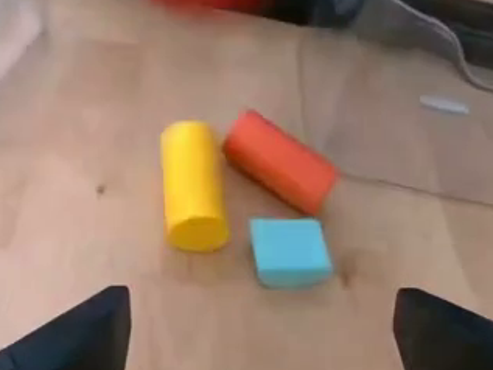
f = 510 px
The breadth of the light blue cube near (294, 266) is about 3.6 cm.
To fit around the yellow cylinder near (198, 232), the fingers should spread 2.7 cm.
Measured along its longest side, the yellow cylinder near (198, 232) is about 6.7 cm.
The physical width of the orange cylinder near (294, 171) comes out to 2.8 cm.
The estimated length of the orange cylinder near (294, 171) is 6.1 cm.
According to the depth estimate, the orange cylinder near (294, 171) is 25.9 cm from the camera.
